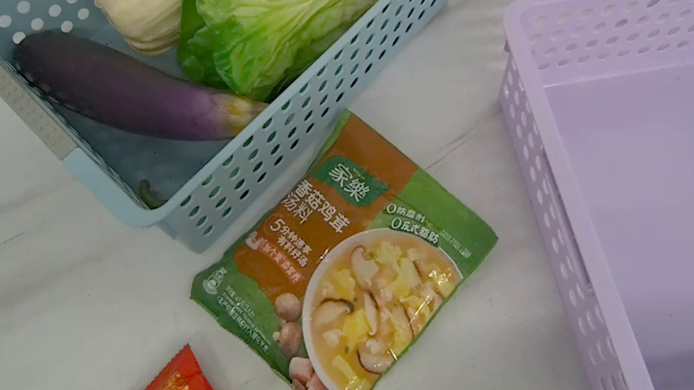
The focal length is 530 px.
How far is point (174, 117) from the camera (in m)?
0.320
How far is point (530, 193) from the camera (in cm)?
34.7
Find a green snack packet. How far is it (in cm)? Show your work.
Position in the image: (329, 289)
Edge pixels: (265, 360), (423, 172)
Size in the image = sqrt((423 - 265)^2 + (360 - 172)^2) = 246 px
Physical size: about 14.2 cm
Depth = focal length * physical size / size in the image = 530 * 14.2 / 246 = 30.6 cm
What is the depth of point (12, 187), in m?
0.360
